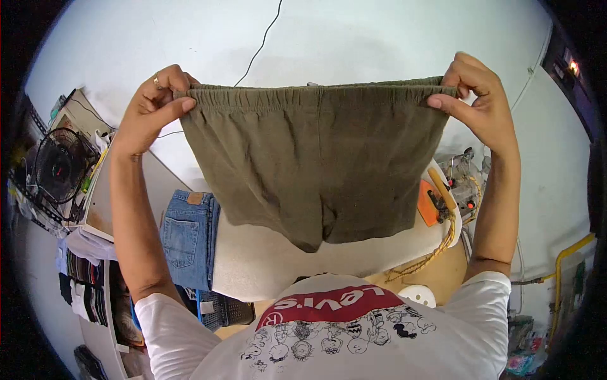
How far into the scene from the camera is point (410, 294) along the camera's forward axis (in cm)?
80.9

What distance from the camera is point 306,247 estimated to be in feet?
1.360

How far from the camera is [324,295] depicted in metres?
0.274

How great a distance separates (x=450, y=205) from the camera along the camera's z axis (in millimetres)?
515

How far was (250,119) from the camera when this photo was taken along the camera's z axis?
0.194m

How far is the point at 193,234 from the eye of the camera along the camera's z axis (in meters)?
0.591

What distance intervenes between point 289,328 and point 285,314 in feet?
0.079

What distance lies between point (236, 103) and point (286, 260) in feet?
1.688

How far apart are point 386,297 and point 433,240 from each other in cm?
49.0

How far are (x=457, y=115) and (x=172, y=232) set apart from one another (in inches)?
32.42

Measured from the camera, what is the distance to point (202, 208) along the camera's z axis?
623 millimetres

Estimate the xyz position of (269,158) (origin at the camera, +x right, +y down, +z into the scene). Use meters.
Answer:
(-0.047, -0.038, 0.248)

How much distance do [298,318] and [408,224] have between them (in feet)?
0.997

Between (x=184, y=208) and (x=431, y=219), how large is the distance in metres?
0.899

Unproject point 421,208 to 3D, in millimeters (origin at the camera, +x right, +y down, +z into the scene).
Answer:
(409, 72, 598)

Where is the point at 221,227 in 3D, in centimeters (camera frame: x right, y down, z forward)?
(-29.0, 13.7, 61.9)

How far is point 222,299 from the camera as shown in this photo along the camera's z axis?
0.886 metres

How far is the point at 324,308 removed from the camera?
0.235 metres
